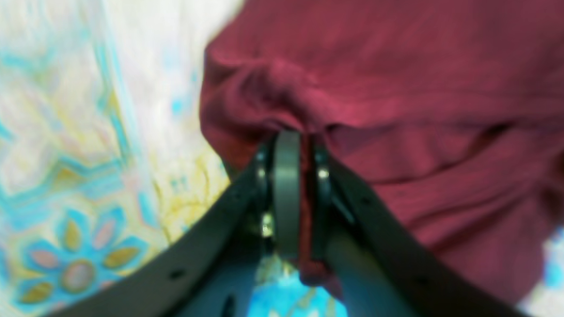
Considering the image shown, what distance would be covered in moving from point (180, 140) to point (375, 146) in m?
0.108

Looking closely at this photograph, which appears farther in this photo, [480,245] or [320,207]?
[480,245]

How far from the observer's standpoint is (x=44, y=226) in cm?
15.2

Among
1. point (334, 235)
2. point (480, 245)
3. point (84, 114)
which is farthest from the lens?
point (84, 114)

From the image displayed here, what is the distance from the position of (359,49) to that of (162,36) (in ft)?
0.389

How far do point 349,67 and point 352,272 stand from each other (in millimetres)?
120

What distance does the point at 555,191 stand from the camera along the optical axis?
14.7 cm

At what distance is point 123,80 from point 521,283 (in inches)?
9.48

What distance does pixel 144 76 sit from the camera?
17.8cm

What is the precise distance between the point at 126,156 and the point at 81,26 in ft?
0.285

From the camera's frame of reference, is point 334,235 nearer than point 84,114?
Yes

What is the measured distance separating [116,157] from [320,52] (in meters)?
0.126

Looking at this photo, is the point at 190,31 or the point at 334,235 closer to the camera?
the point at 334,235

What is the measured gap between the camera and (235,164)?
0.509ft

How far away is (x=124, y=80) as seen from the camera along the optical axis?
17.6cm

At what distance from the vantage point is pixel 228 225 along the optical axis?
73mm

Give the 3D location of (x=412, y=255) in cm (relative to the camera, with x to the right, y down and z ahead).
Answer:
(2.8, 2.1, 6.1)

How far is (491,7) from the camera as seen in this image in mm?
171

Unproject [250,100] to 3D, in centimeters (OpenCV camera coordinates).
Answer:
(-1.5, -2.8, 14.6)

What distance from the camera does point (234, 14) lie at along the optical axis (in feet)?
0.630

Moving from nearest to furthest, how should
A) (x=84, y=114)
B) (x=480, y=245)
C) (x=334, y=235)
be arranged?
(x=334, y=235) < (x=480, y=245) < (x=84, y=114)

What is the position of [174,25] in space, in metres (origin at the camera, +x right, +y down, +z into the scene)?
(-0.066, -0.082, 0.187)

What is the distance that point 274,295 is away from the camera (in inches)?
5.85
